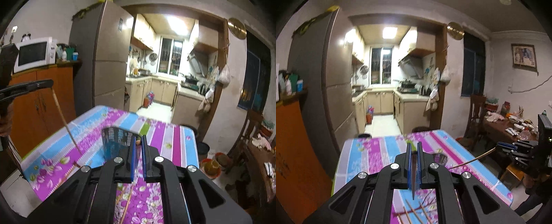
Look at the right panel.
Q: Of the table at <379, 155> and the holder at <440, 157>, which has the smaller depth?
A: The holder is in front.
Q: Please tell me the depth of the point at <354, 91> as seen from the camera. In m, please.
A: 2.524 m.
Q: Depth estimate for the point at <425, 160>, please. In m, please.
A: Approximately 0.091 m.
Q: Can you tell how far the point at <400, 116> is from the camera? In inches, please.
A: Looks like 84.0 in.
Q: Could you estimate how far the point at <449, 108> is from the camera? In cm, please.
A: 172.0 cm from the camera.
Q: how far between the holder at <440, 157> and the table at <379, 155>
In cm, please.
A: I get 35.0 cm.
